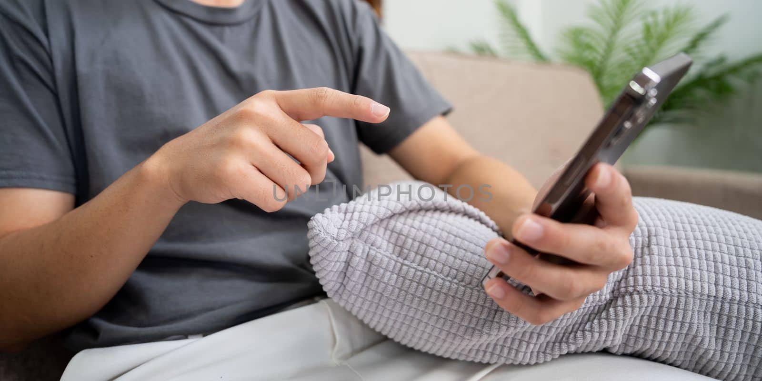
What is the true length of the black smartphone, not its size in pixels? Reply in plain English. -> In the real world, the longest dimension of the black smartphone is about 15 centimeters.
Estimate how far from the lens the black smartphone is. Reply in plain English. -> The black smartphone sits 27 centimeters from the camera.
